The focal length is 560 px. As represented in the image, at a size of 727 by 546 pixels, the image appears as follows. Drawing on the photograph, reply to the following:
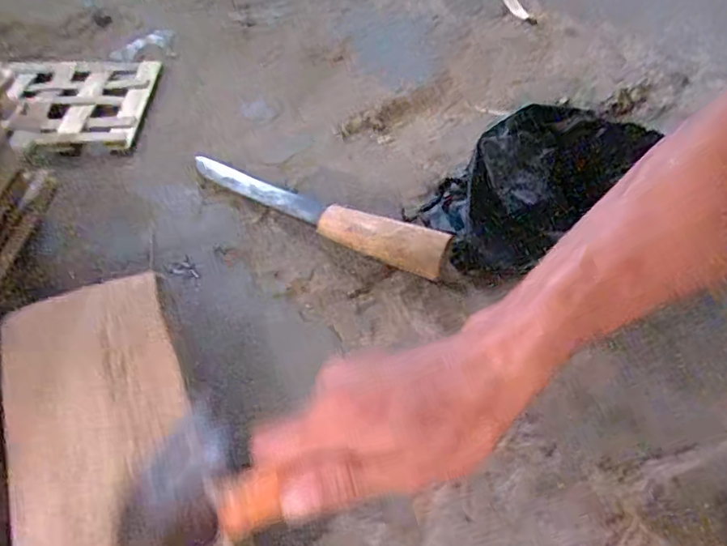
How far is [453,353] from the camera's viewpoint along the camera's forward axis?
0.864 feet

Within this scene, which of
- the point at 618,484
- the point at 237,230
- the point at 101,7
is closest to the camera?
the point at 618,484

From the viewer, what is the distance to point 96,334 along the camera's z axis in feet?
1.336

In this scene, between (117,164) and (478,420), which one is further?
(117,164)

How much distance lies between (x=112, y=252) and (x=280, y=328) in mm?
238

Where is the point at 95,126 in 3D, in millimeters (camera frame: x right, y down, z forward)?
(-319, -174, 671)

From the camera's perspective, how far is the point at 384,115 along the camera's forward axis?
2.381 ft

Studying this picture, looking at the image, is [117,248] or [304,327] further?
[117,248]

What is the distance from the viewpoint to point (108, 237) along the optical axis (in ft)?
1.976

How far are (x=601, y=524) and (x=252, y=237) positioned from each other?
38.2cm

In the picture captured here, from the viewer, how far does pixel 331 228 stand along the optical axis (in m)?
0.539

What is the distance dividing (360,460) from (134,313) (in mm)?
256

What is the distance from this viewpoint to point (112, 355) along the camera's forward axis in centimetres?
39.6

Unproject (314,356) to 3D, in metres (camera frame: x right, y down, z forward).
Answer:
(-0.040, 0.068, 0.458)

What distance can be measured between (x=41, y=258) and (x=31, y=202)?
0.078 m

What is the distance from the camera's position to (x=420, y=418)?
24.5 cm

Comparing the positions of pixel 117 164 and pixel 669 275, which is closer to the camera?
pixel 669 275

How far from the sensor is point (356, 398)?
0.249 metres

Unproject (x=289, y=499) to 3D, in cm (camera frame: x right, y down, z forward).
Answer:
(-3.1, 9.4, 23.5)

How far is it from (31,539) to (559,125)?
519mm

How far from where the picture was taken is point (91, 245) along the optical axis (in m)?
0.594

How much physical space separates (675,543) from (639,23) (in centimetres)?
90.4

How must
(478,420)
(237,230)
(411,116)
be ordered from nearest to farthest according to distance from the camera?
(478,420) → (237,230) → (411,116)
